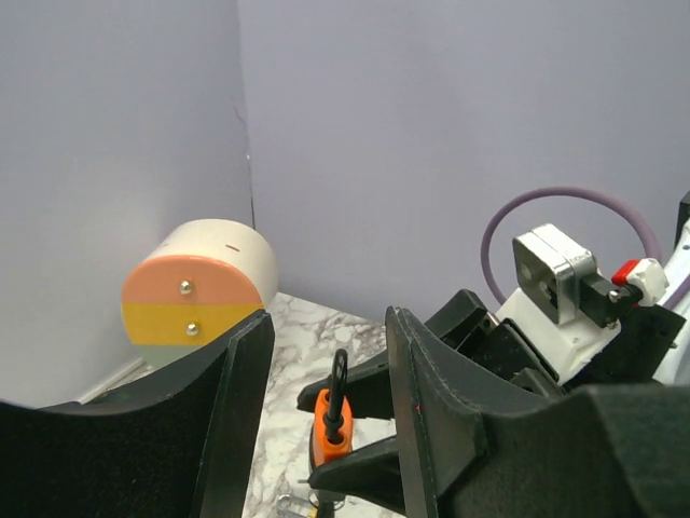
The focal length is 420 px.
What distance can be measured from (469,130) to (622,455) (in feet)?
2.532

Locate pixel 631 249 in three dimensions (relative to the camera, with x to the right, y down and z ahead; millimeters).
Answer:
(471, -25, 699)

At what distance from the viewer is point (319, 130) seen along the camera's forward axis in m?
0.867

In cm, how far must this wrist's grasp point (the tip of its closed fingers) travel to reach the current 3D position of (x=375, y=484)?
11.3

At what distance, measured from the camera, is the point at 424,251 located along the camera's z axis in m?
0.868

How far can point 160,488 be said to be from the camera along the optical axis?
0.064m

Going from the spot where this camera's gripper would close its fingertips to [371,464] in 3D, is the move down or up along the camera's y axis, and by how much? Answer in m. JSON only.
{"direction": "down", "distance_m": 0.079}

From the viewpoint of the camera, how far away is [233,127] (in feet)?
2.934

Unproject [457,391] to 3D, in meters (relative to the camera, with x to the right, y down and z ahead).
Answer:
(0.020, 0.023, 0.076)

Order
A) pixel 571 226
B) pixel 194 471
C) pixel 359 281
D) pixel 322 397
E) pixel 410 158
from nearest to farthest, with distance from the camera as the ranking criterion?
pixel 194 471
pixel 322 397
pixel 571 226
pixel 410 158
pixel 359 281

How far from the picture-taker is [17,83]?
527 mm

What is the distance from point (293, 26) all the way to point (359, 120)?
8.57 inches

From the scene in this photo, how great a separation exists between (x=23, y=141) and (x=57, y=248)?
156mm

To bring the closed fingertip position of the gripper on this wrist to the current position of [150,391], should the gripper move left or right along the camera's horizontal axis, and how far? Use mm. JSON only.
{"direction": "left", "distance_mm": 29}

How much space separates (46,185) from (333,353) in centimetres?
54.4

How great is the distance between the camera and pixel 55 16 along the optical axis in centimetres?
54.7

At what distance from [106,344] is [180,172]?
13.34 inches

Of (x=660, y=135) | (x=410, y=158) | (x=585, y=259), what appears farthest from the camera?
(x=410, y=158)

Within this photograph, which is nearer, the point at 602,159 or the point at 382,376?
the point at 382,376

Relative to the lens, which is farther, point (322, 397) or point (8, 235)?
point (8, 235)

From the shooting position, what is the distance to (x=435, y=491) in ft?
0.238

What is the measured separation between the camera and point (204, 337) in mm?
682

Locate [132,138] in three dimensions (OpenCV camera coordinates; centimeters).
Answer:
(-35.6, -20.7, 68.9)

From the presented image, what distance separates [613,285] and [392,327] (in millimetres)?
132

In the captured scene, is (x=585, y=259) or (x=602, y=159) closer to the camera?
(x=585, y=259)

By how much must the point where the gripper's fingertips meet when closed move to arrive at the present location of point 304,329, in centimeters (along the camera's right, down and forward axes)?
(-8.7, 11.9, 74.8)

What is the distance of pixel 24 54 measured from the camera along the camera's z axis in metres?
0.526
